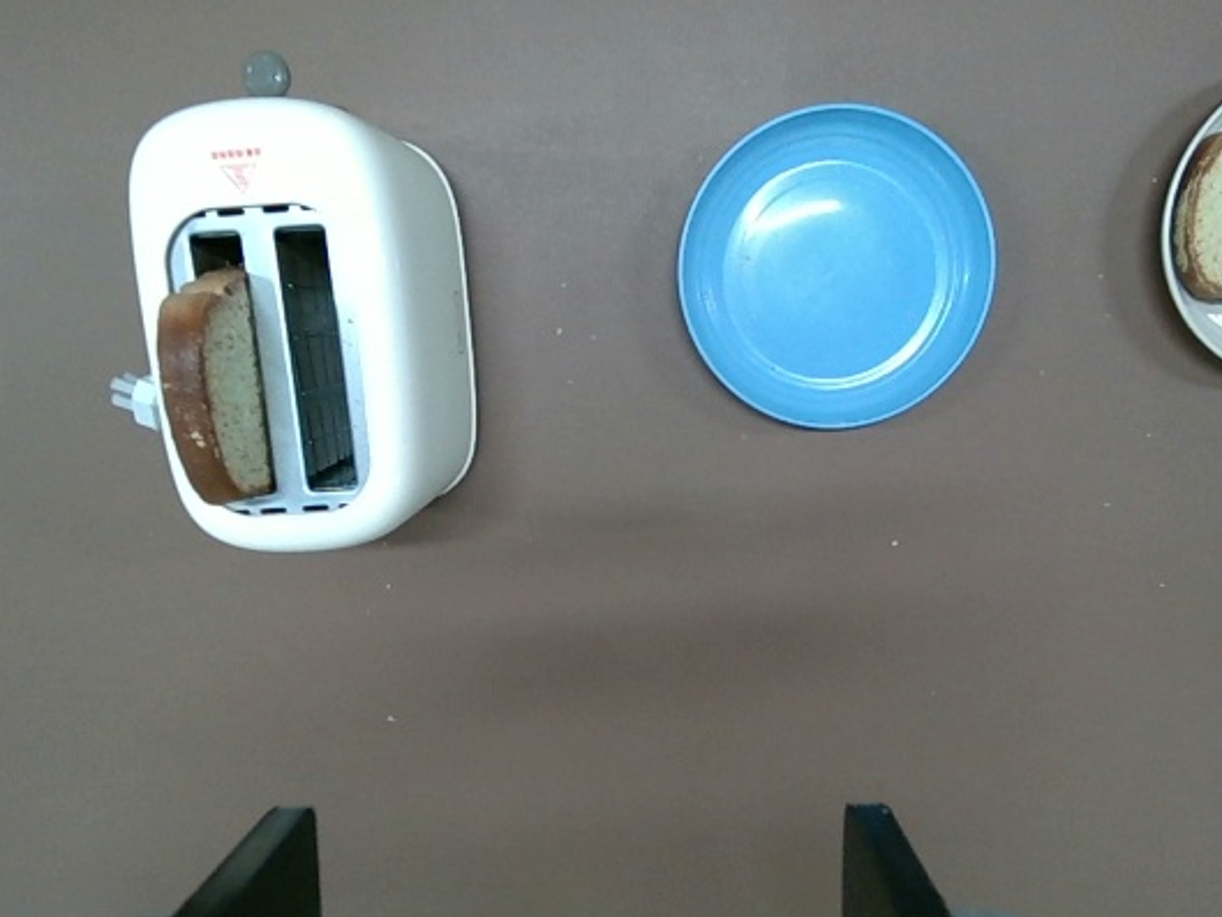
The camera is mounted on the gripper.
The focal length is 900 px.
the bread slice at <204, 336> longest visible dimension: 10.2 cm
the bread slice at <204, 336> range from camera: 38.9 cm
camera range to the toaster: 41.9 cm
